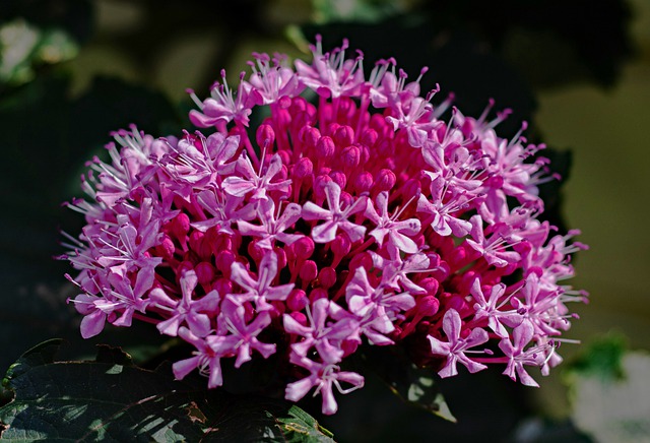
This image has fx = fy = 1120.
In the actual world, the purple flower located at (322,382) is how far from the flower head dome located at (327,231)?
4 cm
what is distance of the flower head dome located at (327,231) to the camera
It's about 27 cm away.
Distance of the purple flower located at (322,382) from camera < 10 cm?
no
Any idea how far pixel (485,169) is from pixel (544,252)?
It comes to 3 cm.
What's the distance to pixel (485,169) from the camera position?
The depth is 29 cm.
